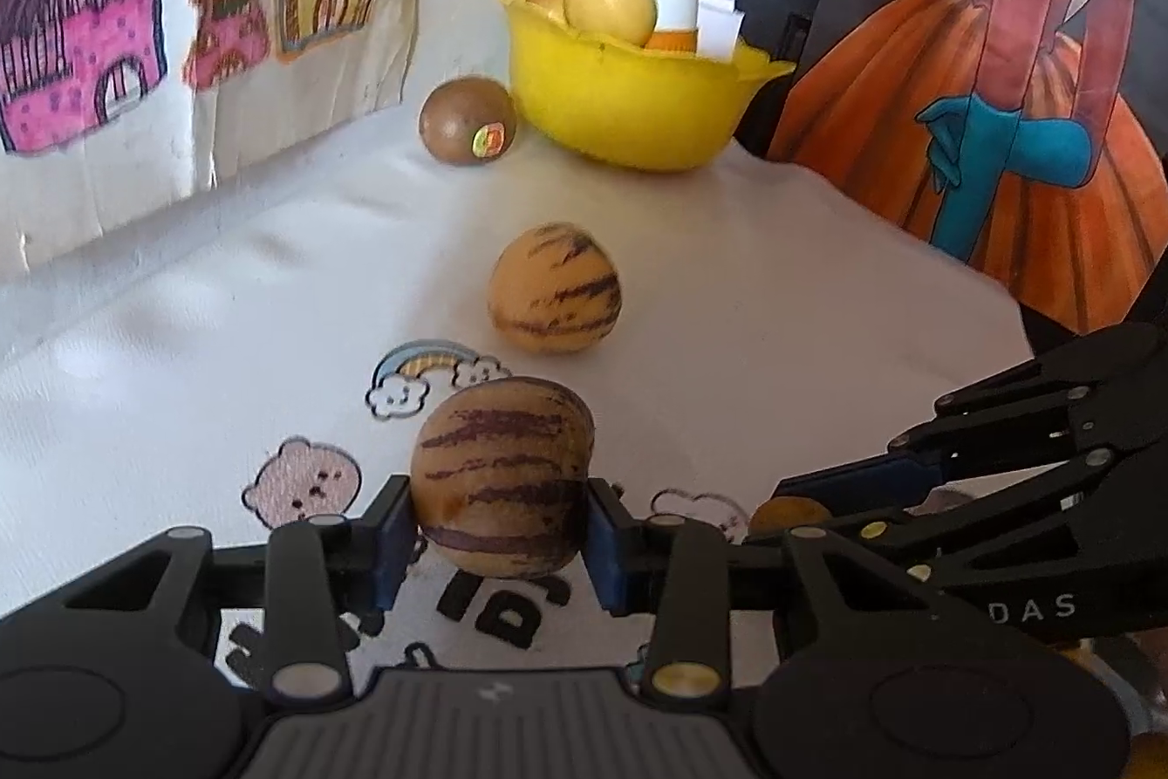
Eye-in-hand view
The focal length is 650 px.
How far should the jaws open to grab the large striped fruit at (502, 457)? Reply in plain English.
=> Edge to edge, the large striped fruit at (502, 457) spans 39 millimetres.
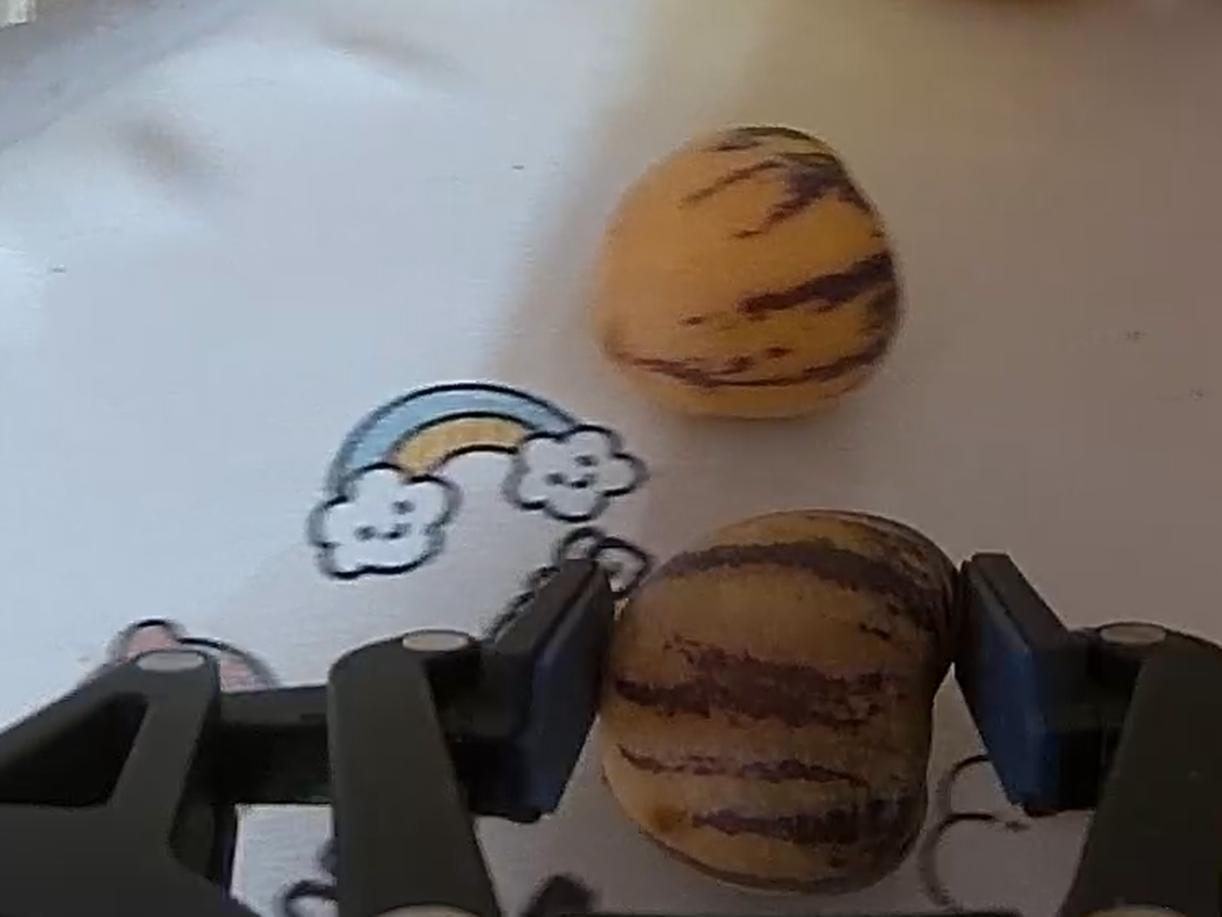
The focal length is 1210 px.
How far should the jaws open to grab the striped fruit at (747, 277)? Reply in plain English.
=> Edge to edge, the striped fruit at (747, 277) spans 51 millimetres.
